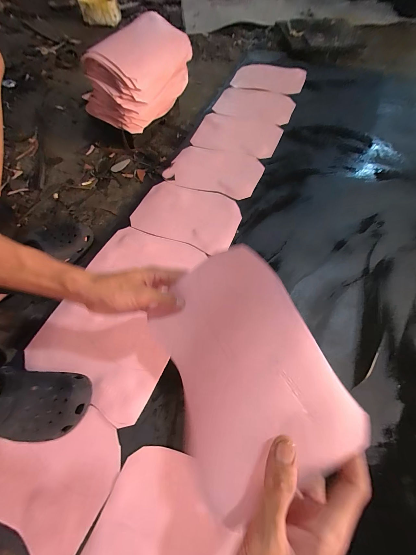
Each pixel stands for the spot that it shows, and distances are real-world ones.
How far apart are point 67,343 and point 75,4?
2043mm

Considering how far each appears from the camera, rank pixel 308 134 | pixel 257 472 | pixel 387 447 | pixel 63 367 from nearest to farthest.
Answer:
1. pixel 257 472
2. pixel 387 447
3. pixel 63 367
4. pixel 308 134

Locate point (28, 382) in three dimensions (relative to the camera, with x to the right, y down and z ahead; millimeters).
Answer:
(-300, 176, 392)

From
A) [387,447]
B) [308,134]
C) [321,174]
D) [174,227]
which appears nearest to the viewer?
[387,447]

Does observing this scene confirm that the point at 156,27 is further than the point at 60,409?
Yes

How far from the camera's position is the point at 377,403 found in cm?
41.1

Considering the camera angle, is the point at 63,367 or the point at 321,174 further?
the point at 321,174

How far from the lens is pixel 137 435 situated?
0.426 meters

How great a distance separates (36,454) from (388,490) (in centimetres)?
57.2

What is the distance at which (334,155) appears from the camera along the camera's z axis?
0.699 m

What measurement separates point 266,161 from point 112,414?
0.758 meters

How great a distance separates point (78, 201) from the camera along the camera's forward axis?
0.677 metres

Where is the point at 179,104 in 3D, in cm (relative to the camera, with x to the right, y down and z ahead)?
(-10.9, -66.1, 89.6)

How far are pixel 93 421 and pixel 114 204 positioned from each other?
1.763 ft

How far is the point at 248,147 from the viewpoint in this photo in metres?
0.757

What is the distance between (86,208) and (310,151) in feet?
2.258

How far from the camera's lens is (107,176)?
72.9 cm

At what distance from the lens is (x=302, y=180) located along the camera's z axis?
67.0 cm

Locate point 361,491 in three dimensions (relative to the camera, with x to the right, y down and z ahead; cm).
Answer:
(12.5, 17.4, 19.0)

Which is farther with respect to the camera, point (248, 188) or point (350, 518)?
point (248, 188)

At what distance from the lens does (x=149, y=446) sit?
39.0cm

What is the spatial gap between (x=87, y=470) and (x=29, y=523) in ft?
0.316

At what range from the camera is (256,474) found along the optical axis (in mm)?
209
